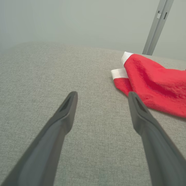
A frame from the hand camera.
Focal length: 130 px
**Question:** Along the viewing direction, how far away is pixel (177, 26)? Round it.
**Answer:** 68 centimeters.

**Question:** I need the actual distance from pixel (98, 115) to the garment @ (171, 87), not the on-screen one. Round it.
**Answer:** 15 centimeters.

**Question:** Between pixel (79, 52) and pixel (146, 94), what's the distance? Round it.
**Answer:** 26 centimeters.

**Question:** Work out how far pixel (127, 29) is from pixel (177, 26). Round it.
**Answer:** 29 centimeters.

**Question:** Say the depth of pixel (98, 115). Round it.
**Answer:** 22 centimeters.

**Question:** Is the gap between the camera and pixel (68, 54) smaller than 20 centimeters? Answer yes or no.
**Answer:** No.

